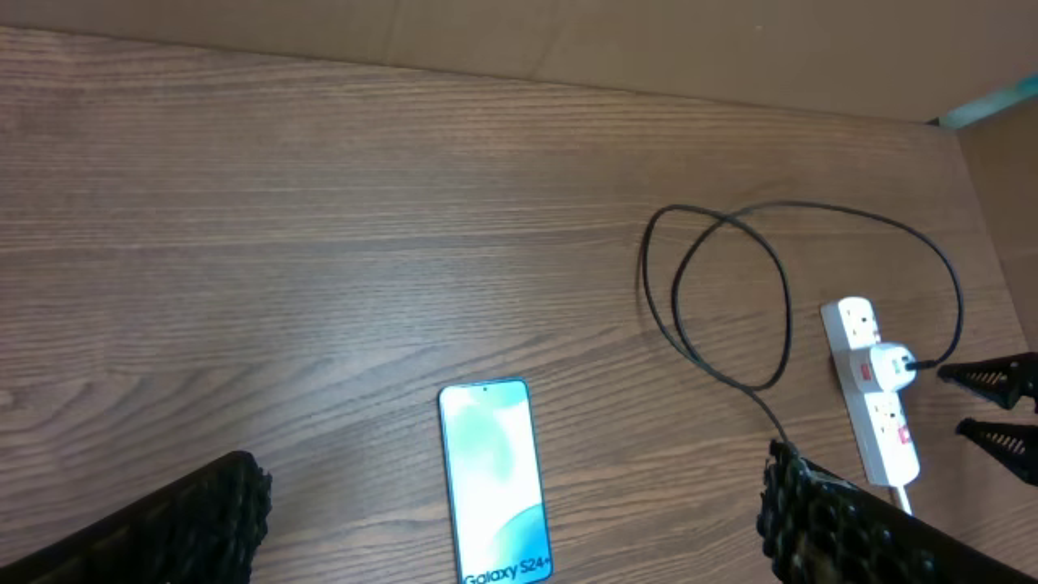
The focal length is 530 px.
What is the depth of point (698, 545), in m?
0.48
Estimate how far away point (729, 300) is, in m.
0.56
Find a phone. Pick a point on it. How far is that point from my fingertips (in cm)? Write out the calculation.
Where the fingertips would meet: at (515, 479), depth ≈ 9.5 cm
Phone: at (498, 513), depth ≈ 41.2 cm
Ahead = object depth - fingertip depth = 41.2 - 9.5 = 31.7 cm
Right of the fingertips ≈ -1.6 cm
Down from the fingertips ≈ 13.9 cm
Straight-line distance = √(ahead² + right² + down²) = √(31.7² + (-1.6)² + 13.9²) = 34.7 cm
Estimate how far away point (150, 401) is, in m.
0.35
